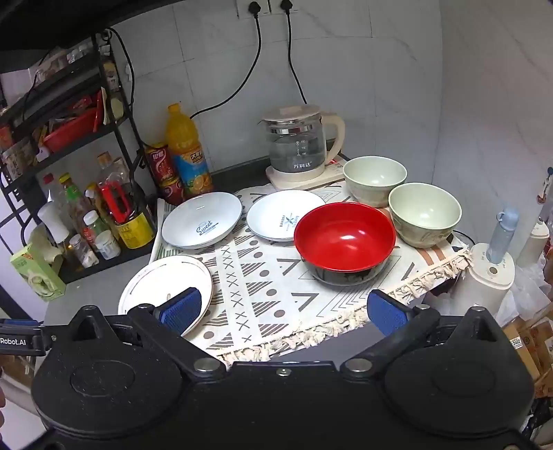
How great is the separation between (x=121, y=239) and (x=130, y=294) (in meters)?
0.202

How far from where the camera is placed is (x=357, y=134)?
83.5cm

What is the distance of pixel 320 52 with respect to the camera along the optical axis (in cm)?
62.7

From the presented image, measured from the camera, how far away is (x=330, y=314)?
1.276 ft

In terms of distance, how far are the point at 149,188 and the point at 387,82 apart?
85.3cm

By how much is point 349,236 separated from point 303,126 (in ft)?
0.932

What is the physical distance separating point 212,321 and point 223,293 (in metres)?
0.059

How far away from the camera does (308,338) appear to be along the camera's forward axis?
1.209 feet

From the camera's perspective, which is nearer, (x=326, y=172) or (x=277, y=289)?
(x=277, y=289)

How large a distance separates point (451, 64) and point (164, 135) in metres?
1.092

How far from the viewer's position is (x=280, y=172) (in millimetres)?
661

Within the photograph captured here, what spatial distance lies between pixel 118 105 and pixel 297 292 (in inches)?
22.23

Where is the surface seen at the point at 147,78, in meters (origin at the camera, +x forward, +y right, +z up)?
(0.516, -0.350, 0.386)

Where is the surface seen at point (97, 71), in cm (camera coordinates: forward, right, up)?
(42.5, -46.0, 38.8)

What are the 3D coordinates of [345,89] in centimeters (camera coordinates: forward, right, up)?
(72.3, 19.8, 44.3)

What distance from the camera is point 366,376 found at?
2.02 inches

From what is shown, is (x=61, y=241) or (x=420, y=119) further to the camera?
(x=420, y=119)

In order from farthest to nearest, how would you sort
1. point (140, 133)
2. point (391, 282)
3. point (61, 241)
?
1. point (140, 133)
2. point (61, 241)
3. point (391, 282)

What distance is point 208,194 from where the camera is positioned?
65.7 centimetres

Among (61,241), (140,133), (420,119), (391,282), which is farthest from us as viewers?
(420,119)

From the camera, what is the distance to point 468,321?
69 mm

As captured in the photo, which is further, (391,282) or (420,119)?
(420,119)

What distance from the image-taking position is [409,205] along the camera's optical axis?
1.664 ft
